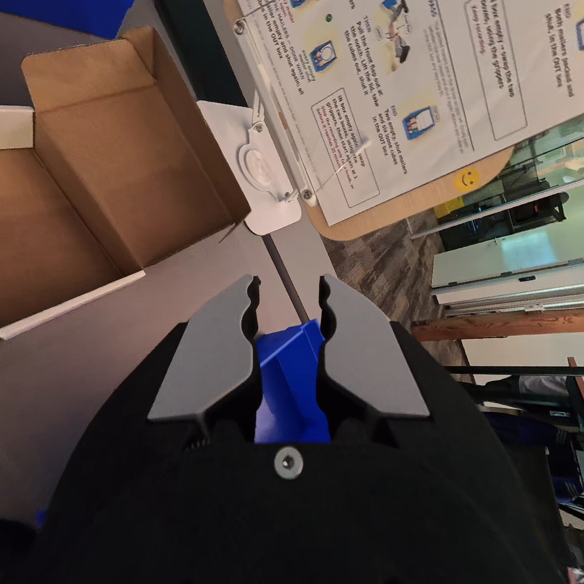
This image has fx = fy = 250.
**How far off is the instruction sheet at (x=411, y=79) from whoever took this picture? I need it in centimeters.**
roughly 26.0cm

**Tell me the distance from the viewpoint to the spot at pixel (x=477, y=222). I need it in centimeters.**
roughly 456.4cm

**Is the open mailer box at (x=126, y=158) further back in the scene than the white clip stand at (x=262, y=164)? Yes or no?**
no

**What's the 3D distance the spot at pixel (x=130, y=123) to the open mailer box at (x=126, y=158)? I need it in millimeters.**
roughly 32mm

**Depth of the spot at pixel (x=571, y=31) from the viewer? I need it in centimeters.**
roughly 22.4cm

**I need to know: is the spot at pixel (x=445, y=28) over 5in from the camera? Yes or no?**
yes

